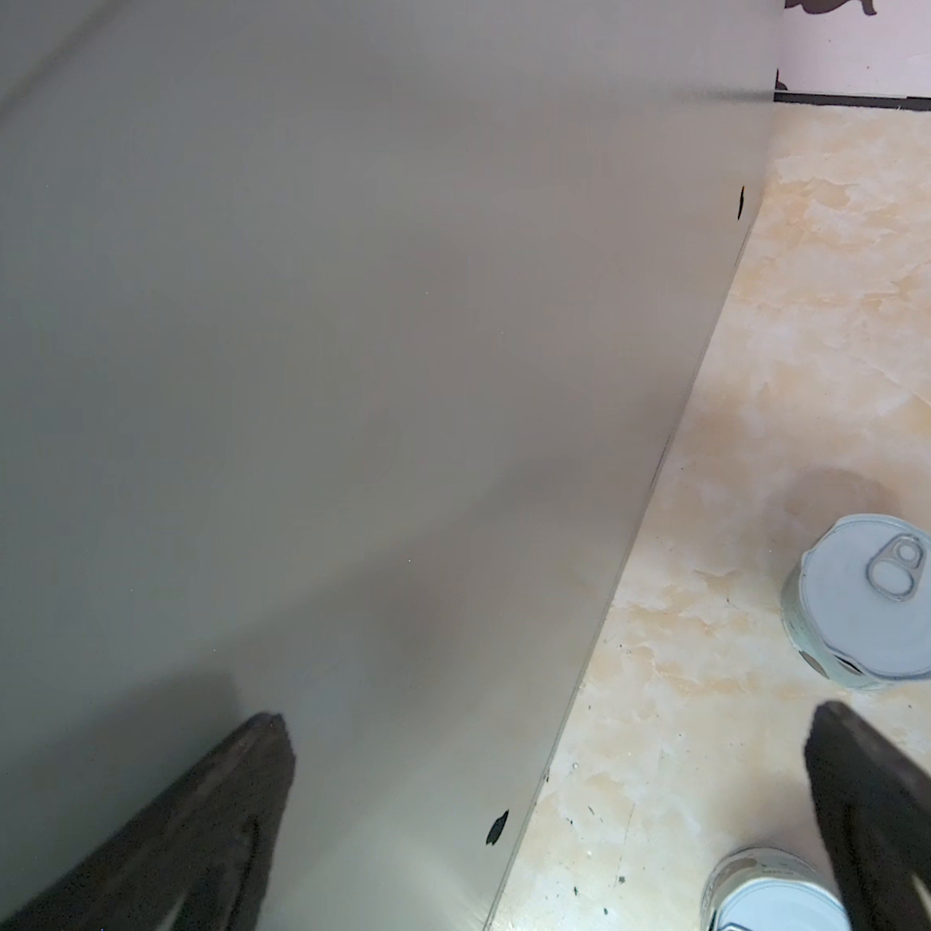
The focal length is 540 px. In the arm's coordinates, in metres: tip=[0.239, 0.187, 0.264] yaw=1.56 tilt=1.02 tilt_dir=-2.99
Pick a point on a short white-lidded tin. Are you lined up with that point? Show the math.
Short white-lidded tin: pixel (873, 593)
Going straight down, the gripper lands at: (654, 752)
Error right in the picture ≈ 0.117 m
Error up in the picture ≈ 0.060 m
Picture right, in the arm's axes = (cos(yaw), sin(yaw)) = (cos(1.56), sin(1.56)) = (0.011, 1.000)
Picture up, in the arm's axes = (-sin(yaw), cos(yaw)) = (-1.000, 0.011)
Move = error right × picture right + error up × picture up = 0.117 × (0.011, 1.000) + 0.060 × (-1.000, 0.011) = (-0.059, 0.118) m
New position = tip + move = (0.239, 0.187) + (-0.059, 0.118) = (0.180, 0.305) m
Length of the move = √((-0.059)² + 0.118²) = 0.132 m
Lined up (within 0.02 m)? 0.132 ≥ 0.02, so no
